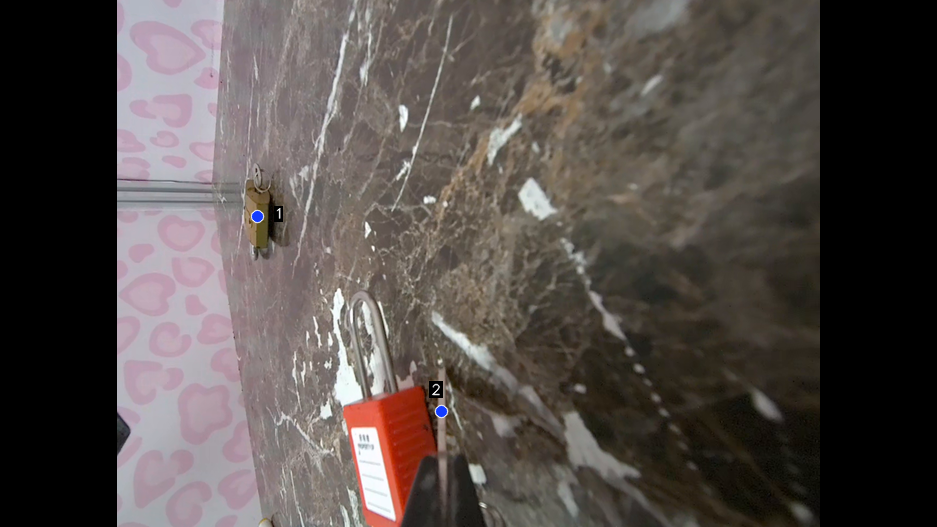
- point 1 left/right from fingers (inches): left 5.8
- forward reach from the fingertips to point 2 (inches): 0.9
